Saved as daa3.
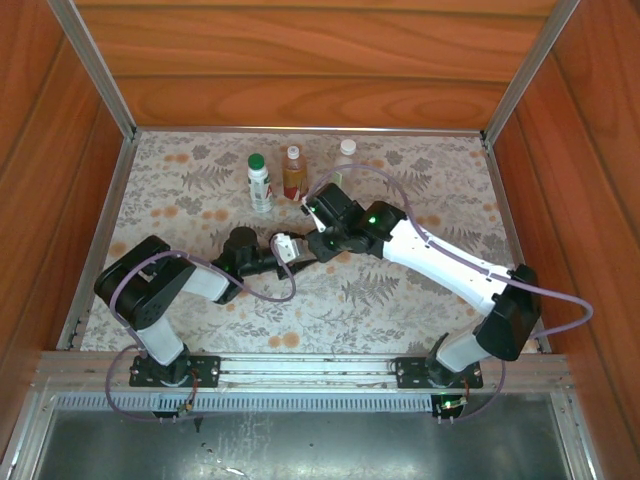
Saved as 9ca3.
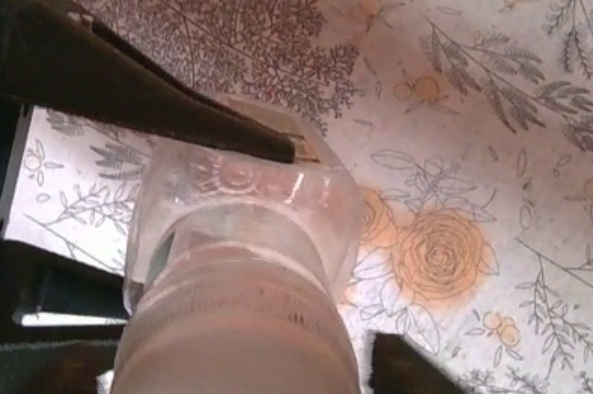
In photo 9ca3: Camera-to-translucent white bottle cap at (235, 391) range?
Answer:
I'd estimate 82mm.
